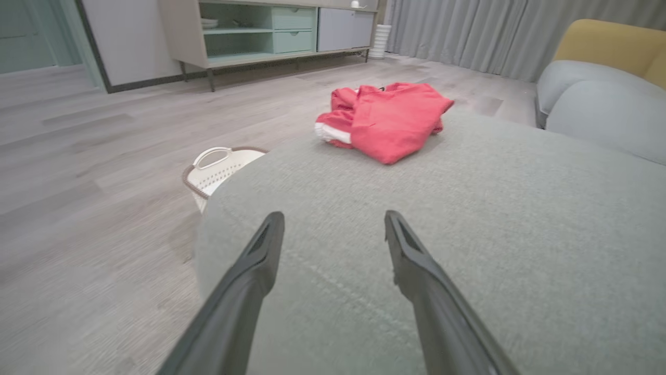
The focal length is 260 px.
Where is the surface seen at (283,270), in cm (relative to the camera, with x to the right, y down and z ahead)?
(-3.9, 5.7, 20.4)

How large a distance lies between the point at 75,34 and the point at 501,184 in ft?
6.86

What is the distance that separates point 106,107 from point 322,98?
119.4cm

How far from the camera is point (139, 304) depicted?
0.50 meters

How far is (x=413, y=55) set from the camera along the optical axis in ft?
11.47

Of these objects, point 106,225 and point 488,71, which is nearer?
point 106,225

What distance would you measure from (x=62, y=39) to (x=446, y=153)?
292.6 centimetres

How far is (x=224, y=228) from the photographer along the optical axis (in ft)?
0.78

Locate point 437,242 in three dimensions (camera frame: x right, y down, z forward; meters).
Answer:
(0.082, 0.035, 0.201)

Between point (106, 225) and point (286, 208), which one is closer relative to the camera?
point (286, 208)

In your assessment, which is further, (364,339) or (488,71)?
(488,71)

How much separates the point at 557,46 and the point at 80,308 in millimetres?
4050

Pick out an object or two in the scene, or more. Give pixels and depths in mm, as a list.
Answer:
- wooden floor [103, 155]: 916 mm

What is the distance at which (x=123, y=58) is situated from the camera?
1.42m

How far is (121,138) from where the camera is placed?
1.03 meters

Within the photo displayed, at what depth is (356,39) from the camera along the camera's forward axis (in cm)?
249.8

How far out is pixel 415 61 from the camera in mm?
3166

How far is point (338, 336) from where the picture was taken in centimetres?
17.8
